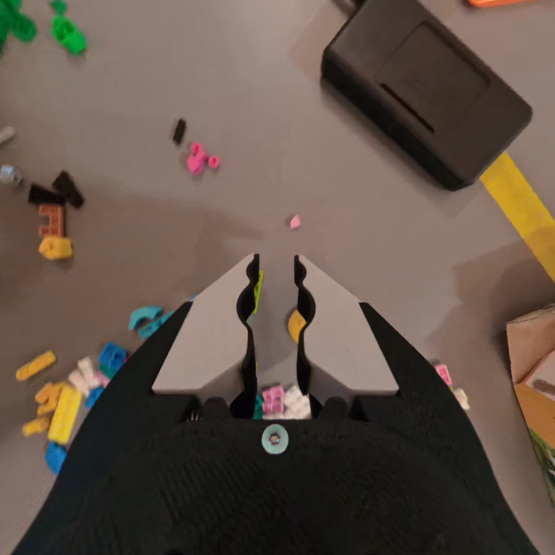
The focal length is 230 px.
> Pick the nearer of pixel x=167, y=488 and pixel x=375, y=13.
pixel x=167, y=488
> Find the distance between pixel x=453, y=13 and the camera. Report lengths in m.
approximately 0.160 m
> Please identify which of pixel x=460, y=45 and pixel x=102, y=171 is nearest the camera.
pixel x=460, y=45
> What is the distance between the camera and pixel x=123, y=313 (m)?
approximately 0.188 m
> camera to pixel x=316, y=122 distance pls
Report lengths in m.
approximately 0.170 m
